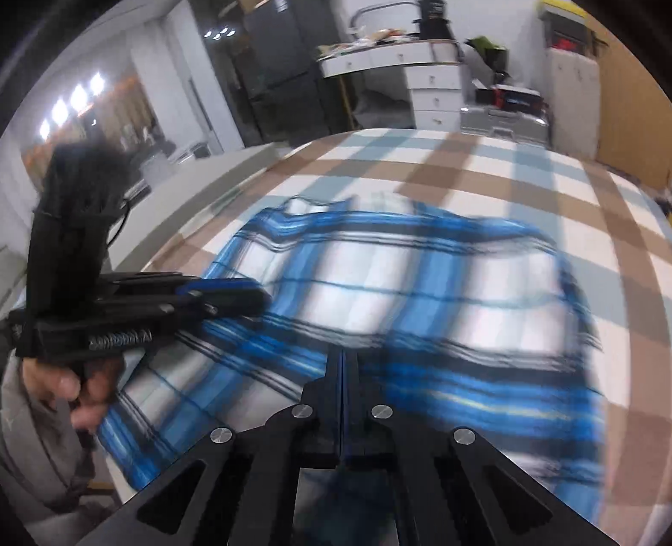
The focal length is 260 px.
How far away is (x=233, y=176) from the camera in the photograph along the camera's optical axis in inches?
15.62

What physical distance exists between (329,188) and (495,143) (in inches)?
11.84

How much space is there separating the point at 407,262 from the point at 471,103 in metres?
1.44

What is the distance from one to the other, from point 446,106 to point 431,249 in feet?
5.09

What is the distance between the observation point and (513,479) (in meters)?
0.04

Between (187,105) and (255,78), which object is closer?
(255,78)

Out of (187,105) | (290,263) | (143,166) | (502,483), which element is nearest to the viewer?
(502,483)

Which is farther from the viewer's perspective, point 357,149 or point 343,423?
point 357,149

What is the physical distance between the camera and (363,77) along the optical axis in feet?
5.10

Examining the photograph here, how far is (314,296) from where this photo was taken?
142 millimetres

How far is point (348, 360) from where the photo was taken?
10.5cm

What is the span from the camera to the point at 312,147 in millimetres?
495

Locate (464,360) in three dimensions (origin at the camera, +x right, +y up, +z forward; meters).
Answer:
(0.055, -0.037, 0.099)

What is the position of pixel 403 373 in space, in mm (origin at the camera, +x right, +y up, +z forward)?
(29, -43, 104)

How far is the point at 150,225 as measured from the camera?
1.118ft

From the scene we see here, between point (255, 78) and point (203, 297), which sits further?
point (255, 78)

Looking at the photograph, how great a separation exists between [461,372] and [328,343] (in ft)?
0.21

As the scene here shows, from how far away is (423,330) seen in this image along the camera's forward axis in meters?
0.11

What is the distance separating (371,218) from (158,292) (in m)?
0.16

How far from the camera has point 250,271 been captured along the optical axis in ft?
0.59

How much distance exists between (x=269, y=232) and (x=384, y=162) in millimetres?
242

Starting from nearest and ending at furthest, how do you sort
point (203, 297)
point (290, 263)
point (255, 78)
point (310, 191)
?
point (203, 297)
point (290, 263)
point (310, 191)
point (255, 78)

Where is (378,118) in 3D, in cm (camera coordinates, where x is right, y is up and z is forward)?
(28.0, 107.8, 158.4)
